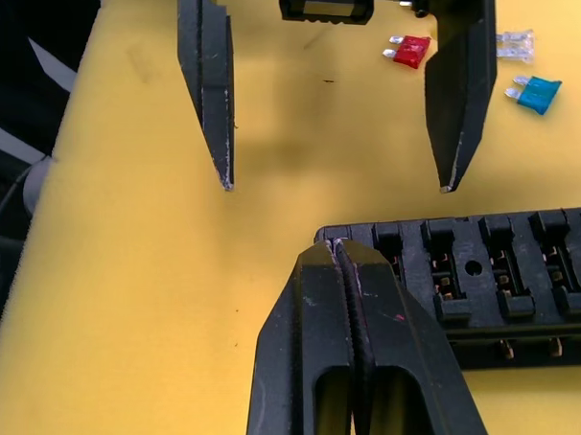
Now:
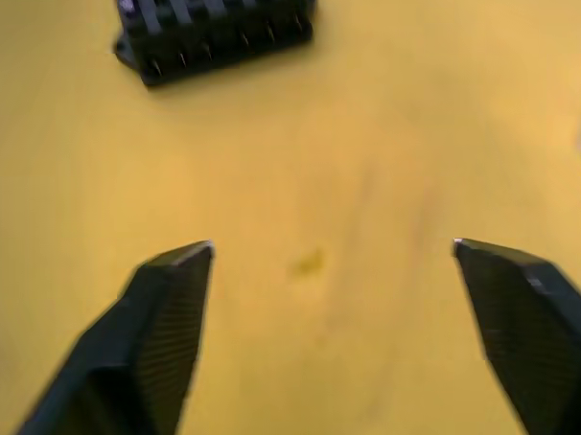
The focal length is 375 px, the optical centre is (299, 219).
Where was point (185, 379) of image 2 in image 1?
on the gripper
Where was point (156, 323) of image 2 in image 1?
on the gripper
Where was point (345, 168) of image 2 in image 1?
out of view
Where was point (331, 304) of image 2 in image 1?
out of view
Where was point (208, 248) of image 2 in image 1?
on the gripper
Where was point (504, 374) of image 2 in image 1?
on the gripper
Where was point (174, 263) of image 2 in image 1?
on the gripper
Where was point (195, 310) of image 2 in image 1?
on the gripper
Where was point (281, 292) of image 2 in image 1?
out of view
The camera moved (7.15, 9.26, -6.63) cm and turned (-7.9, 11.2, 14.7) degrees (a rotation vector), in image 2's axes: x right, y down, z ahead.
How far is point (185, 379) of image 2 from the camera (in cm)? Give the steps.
Match in image 1: it moves with the camera, so can't triangulate
Depth ≈ 7.8 cm
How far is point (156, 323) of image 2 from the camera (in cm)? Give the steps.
Match in image 1: it moves with the camera, so can't triangulate
Depth ≈ 6.4 cm
